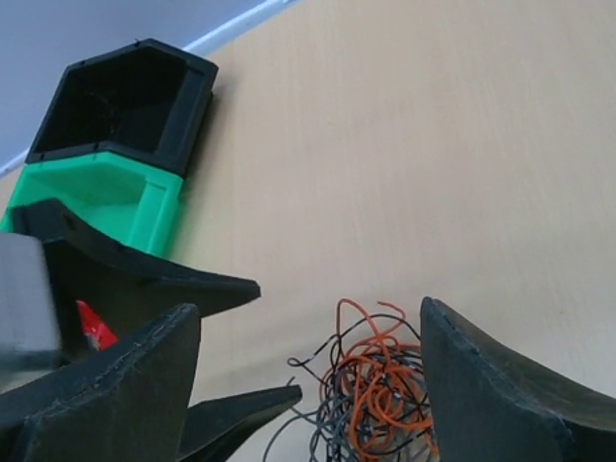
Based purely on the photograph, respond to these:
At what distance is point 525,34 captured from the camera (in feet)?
1.21

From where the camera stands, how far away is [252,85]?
51.7cm

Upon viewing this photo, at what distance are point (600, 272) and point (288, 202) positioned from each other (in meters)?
0.23

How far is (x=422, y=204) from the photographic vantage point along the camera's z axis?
0.36m

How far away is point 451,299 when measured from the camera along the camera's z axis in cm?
32.0

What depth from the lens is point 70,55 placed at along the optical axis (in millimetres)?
626

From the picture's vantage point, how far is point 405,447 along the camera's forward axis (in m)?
0.29

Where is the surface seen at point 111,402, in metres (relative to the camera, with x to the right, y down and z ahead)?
(-0.033, 0.029, 0.089)

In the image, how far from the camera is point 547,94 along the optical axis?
34.0 cm

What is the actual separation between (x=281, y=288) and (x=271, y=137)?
5.76 inches

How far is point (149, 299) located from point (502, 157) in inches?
9.21

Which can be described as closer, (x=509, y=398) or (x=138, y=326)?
(x=509, y=398)

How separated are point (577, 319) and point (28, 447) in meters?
0.28

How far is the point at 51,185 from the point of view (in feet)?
1.80

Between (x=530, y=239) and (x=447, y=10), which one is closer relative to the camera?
(x=530, y=239)

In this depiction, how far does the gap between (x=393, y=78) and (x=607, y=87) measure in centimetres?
15.7

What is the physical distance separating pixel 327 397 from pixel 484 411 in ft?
0.80

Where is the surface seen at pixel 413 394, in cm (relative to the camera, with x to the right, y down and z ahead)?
(5.9, 9.1, 29.1)

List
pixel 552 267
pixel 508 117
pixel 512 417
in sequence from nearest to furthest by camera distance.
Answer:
pixel 512 417 → pixel 552 267 → pixel 508 117

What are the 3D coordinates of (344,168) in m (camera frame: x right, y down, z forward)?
(0.029, -0.048, 0.410)

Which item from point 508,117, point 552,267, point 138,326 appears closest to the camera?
point 138,326

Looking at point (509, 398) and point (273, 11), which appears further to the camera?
point (273, 11)

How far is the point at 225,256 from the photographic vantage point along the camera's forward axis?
1.455ft
